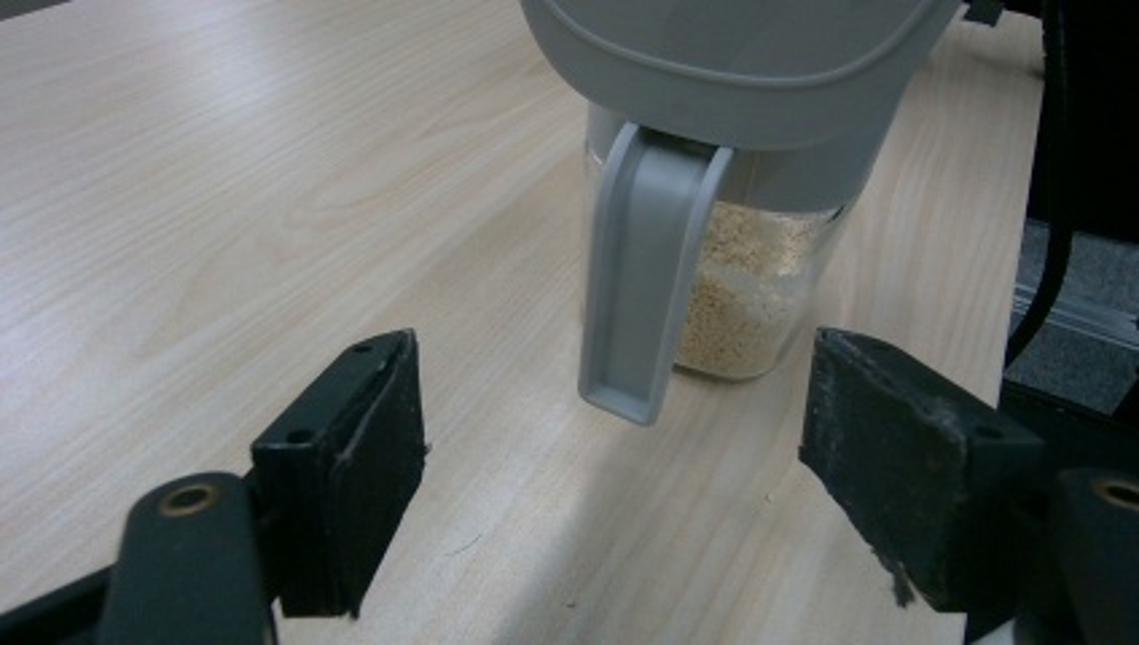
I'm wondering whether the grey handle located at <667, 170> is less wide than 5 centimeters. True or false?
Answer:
True.
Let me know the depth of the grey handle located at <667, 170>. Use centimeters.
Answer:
Approx. 11.5 centimeters.
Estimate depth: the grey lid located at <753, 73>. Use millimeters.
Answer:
Approx. 98 millimeters.
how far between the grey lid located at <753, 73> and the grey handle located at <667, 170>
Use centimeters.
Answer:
Approx. 2.4 centimeters.
